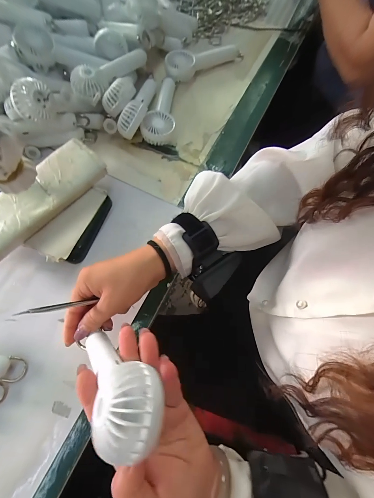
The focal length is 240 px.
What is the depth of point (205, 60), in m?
0.442
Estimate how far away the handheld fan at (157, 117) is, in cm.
41.4
